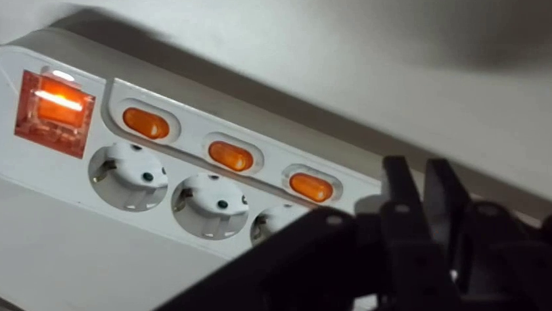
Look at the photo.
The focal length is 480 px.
In this image, the depth of point (529, 269) is roughly 0.092 meters.
Relative to the camera, the large main switch at pixel (58, 104) sits at a depth of 0.237 meters.
The camera sees point (482, 77) at a depth of 0.238 meters.
